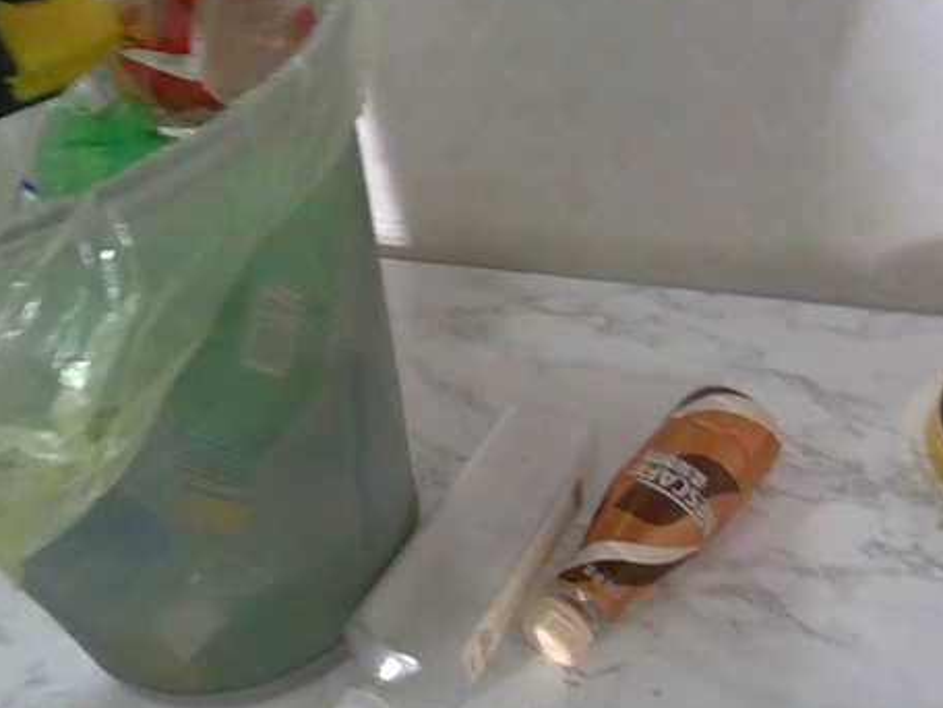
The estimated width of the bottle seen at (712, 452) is 5.0 centimetres.
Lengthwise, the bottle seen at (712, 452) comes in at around 16.6 centimetres.
